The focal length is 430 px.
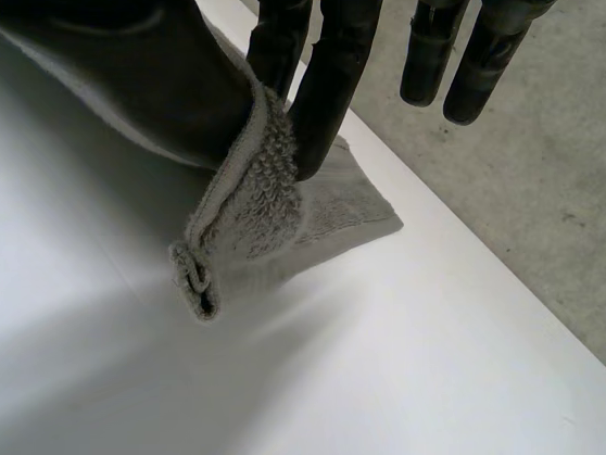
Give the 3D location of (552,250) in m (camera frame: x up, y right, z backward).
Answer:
(-0.031, 0.344, -0.595)

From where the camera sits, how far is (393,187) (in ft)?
1.88

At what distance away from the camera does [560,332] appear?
57.2cm

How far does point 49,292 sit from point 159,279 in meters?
0.05

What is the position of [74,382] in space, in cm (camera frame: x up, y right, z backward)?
(-5.8, -8.5, -15.8)

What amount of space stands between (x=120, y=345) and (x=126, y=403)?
0.02 meters

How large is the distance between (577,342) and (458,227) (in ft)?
0.71

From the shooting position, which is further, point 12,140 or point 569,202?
point 569,202

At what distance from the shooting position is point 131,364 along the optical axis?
0.17m

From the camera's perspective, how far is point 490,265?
0.58 metres

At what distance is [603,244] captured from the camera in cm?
56.3

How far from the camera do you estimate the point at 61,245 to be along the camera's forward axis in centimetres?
19.0

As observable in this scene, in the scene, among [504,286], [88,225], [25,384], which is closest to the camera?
[25,384]

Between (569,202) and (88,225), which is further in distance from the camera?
(569,202)

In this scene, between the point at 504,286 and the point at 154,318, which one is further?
the point at 504,286

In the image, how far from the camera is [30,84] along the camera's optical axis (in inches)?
9.58

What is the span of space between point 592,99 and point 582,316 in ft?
0.95

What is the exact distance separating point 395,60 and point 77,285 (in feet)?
1.97

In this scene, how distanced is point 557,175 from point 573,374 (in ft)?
0.83

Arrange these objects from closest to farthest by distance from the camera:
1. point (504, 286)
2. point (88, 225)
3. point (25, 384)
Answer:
1. point (25, 384)
2. point (88, 225)
3. point (504, 286)

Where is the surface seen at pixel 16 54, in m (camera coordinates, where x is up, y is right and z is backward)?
(0.106, -0.175, -0.253)

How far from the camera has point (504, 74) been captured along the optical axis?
22.97 inches

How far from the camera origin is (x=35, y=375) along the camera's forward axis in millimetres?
152
